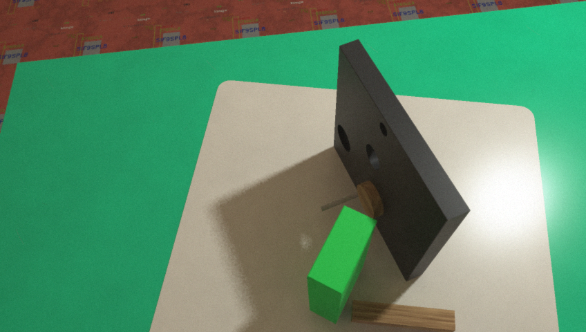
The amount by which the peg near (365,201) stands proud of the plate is 0.01 m.
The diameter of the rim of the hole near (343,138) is 0.03 m.
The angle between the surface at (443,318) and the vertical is 90 deg.
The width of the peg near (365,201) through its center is 0.04 m.
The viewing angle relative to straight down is 28 deg.
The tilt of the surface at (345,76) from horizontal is 90 deg.
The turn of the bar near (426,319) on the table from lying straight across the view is 6 deg.
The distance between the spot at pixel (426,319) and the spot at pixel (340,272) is 0.15 m.
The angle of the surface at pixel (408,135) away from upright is 90 deg.
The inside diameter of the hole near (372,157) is 0.03 m.
